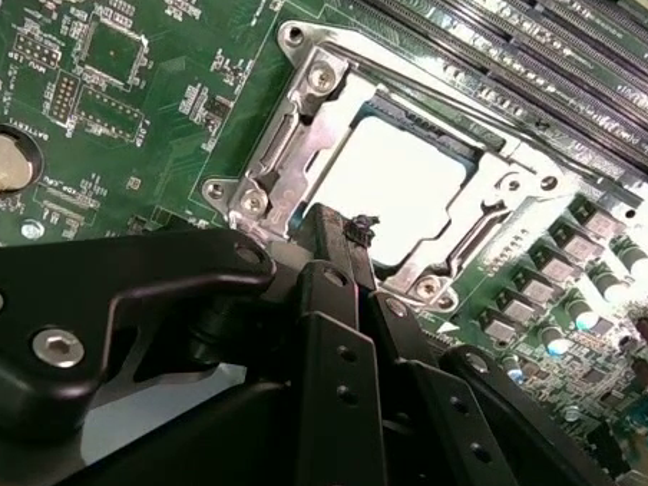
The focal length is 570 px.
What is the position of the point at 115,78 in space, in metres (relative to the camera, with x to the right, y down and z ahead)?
(-0.064, -0.050, 0.172)

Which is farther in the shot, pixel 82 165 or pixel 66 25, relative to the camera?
pixel 82 165

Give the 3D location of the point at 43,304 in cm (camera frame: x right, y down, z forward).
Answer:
(-3.8, 0.8, 7.4)

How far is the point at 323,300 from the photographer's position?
0.11 metres

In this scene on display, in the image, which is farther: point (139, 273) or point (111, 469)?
point (139, 273)

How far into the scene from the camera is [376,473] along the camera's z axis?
0.230 ft

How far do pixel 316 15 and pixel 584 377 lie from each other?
0.18m

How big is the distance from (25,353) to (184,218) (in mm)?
134

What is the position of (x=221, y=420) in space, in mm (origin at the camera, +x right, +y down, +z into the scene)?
(-14, 25, 76)

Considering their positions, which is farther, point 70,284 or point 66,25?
point 66,25

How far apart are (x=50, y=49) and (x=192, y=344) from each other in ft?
0.38

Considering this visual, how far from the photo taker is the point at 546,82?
0.17 metres

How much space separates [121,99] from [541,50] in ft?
0.41

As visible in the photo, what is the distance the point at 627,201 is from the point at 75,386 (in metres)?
0.19

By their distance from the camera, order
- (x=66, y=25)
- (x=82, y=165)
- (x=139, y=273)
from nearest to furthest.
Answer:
(x=139, y=273) → (x=66, y=25) → (x=82, y=165)

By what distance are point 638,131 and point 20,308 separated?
0.578 feet

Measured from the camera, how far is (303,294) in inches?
4.38

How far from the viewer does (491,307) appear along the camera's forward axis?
0.22m

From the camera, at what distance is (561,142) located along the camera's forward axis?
0.18m

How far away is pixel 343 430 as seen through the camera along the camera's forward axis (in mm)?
75

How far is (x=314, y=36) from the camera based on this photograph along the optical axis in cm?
16.5

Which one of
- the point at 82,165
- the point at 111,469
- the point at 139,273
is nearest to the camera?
the point at 111,469

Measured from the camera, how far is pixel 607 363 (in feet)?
0.76
